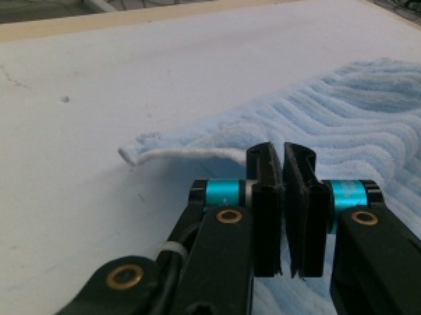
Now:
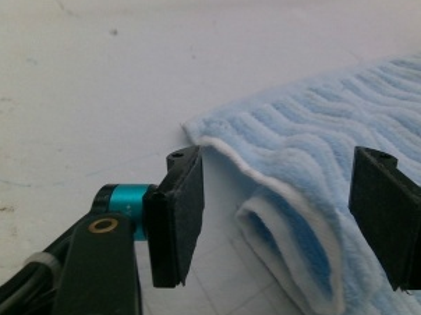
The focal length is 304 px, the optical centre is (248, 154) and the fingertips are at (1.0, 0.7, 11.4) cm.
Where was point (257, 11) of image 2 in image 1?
[210, 52]
